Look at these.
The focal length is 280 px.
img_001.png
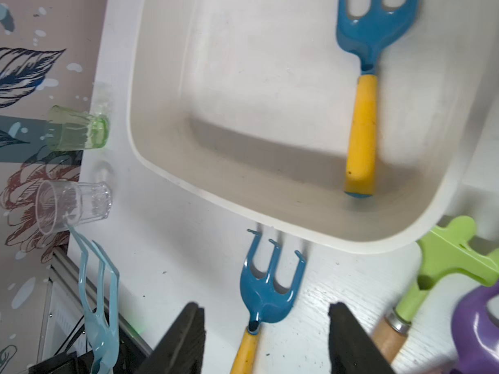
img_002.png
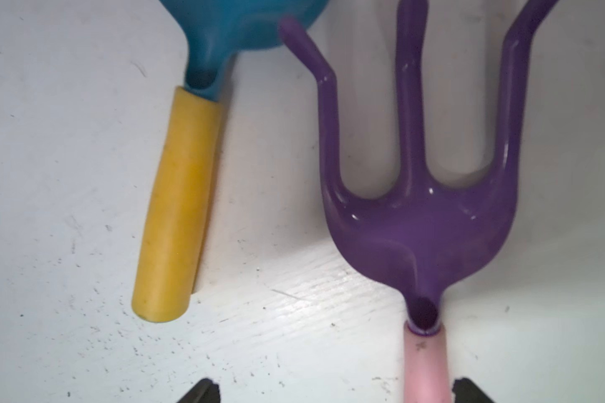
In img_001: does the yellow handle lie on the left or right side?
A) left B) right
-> B)
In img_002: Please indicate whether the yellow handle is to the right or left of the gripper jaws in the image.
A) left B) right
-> A)
